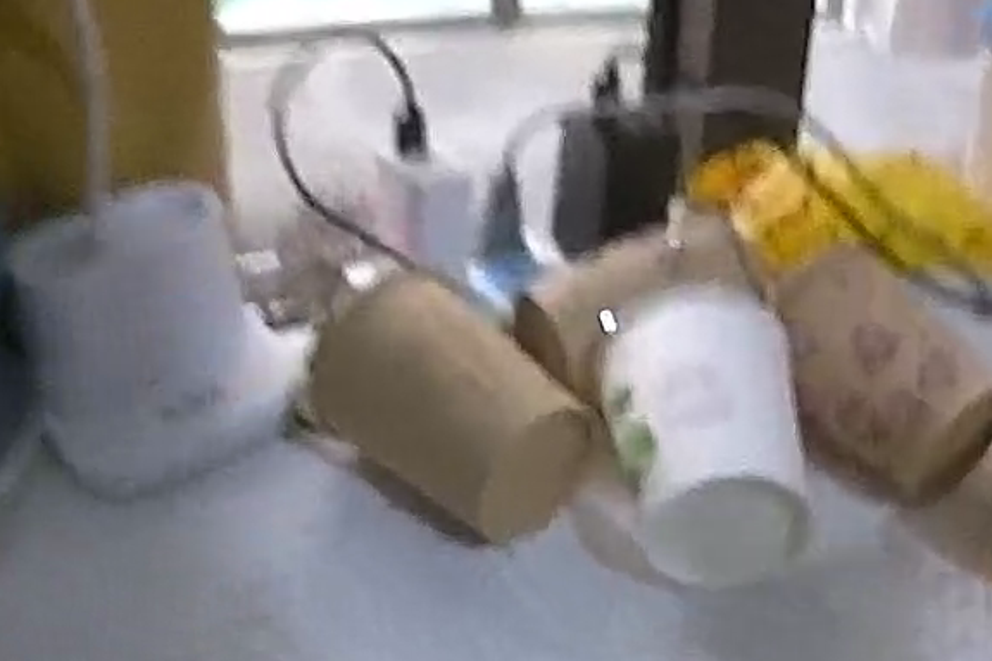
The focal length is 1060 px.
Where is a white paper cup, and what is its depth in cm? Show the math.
Pixel: (703, 365)
Endpoints: (684, 288), (724, 587)
Apparent size = √((724 - 684)² + (587 - 288)²) = 302 px
True size ≈ 10.3 cm
Distance from the camera = focal length · true size / apparent size = 1060 · 10.3 / 302 = 36.2 cm
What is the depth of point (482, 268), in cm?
46.6
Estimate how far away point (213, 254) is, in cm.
39.0
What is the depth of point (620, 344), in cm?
36.5
